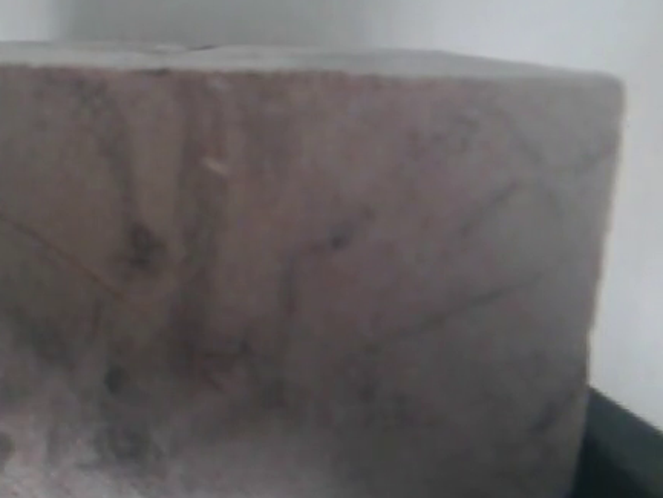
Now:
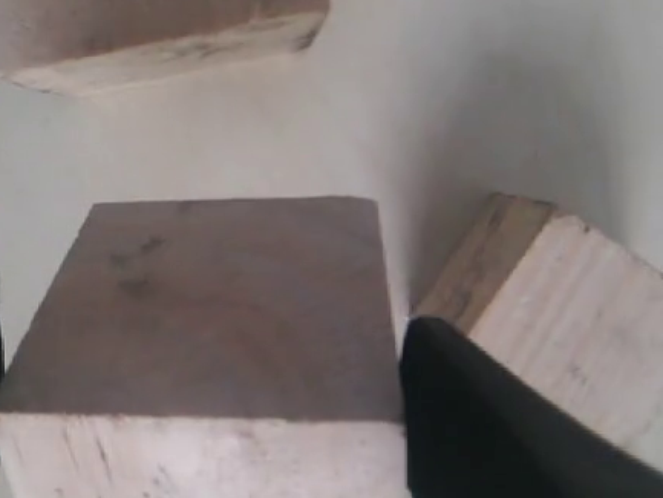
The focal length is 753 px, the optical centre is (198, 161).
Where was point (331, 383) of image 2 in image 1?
moved
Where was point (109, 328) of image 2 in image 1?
moved
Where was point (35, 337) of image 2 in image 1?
moved
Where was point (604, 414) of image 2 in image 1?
out of view
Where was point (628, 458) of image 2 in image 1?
on the gripper
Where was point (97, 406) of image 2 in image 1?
moved
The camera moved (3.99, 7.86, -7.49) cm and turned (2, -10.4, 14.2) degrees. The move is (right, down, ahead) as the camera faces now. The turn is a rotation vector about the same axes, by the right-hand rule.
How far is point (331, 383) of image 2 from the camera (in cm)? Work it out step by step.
In image 1: it moved, so can't triangulate
Estimated depth ≈ 9.9 cm
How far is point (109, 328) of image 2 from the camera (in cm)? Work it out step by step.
In image 1: it moved, so can't triangulate
Estimated depth ≈ 11.3 cm
